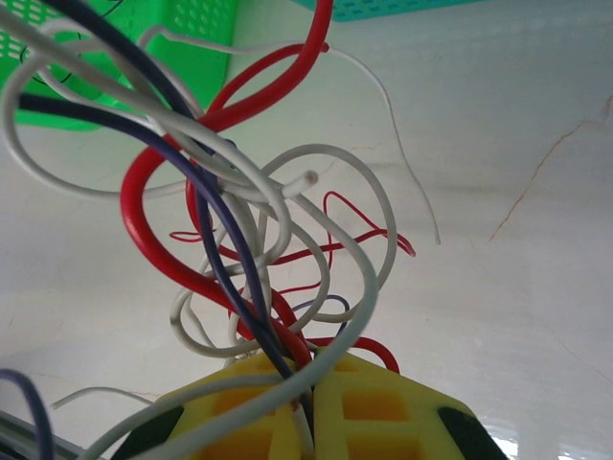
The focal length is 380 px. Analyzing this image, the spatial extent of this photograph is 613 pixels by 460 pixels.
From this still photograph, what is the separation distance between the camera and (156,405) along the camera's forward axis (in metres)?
0.064

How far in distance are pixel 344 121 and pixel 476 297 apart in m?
0.133

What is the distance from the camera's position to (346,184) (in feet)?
0.792

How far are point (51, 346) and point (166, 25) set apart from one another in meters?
0.334

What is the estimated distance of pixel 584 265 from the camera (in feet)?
0.609

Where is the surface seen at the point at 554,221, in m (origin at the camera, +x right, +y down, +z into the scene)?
(0.128, -0.004, 0.192)

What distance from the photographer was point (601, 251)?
0.183 m

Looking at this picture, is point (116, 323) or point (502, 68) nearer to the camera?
point (502, 68)

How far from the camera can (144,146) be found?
32.2 cm

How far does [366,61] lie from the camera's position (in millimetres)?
238

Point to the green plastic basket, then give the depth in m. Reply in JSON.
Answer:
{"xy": [192, 57], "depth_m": 0.238}

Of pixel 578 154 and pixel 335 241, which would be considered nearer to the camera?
pixel 578 154

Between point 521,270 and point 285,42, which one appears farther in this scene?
point 285,42

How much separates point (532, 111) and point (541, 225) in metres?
0.060

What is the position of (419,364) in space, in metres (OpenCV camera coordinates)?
(0.067, 0.079, 0.219)

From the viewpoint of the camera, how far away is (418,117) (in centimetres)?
22.3

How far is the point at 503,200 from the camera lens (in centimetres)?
20.2

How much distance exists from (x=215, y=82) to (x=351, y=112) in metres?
0.104
